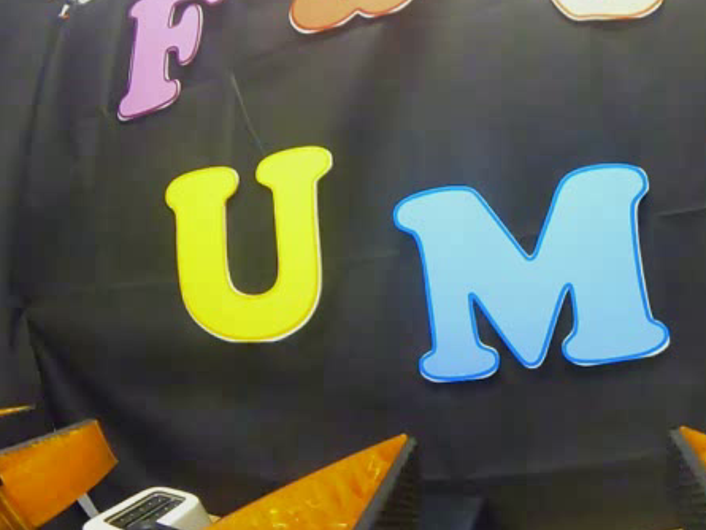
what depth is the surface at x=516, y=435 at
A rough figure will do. 0.62 m
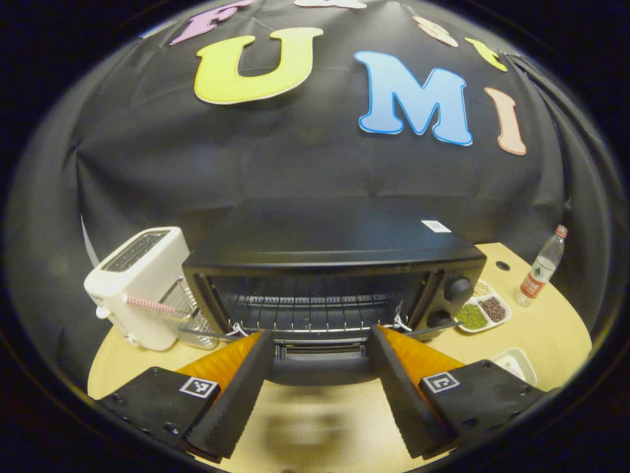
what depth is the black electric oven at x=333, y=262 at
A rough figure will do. 0.19 m
